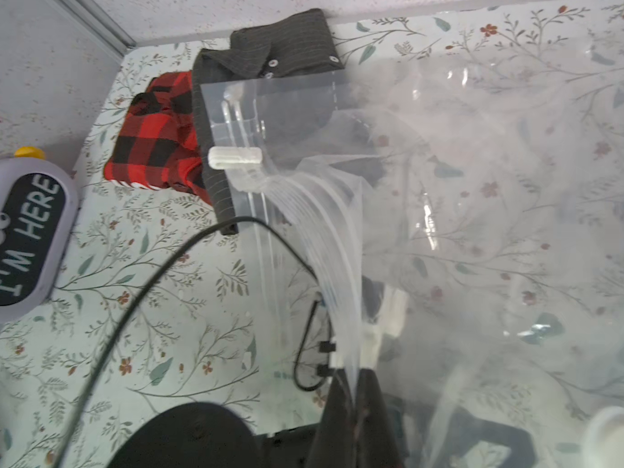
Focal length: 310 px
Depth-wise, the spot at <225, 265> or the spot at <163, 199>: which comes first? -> The spot at <225, 265> is closer to the camera.
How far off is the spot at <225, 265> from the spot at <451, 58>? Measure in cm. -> About 35.7 cm.
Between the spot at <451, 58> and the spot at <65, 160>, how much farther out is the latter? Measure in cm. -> Just about 23.8 cm.
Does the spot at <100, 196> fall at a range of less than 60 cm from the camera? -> Yes.
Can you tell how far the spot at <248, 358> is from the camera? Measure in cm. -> I'd estimate 33.6 cm.
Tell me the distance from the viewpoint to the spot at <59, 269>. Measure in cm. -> 48.3 cm or so.
